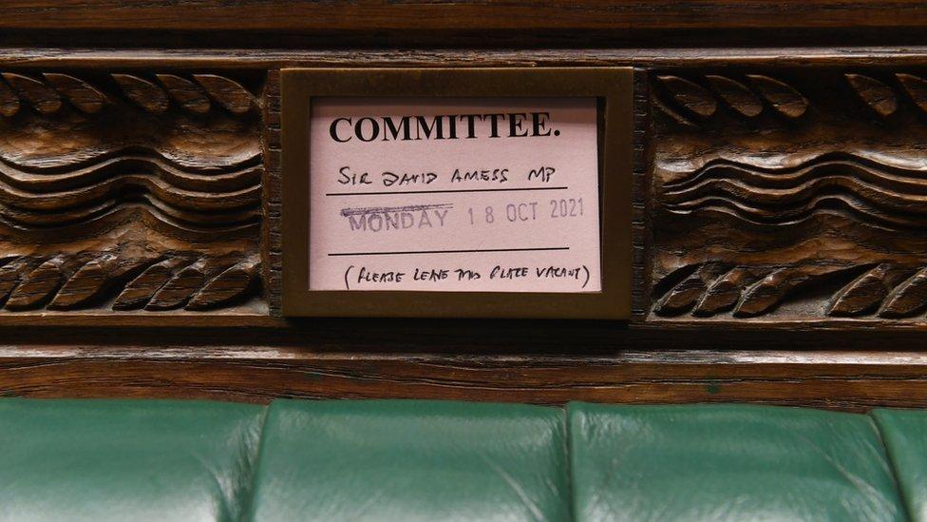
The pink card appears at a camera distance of 0.279 metres.
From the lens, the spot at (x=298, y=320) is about 0.287 metres away.
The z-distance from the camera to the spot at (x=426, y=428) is 0.253 metres.
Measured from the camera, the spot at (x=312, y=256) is 0.282 metres away.
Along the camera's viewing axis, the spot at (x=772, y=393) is 0.282 metres out.
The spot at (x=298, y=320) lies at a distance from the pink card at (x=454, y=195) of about 0.064 metres.
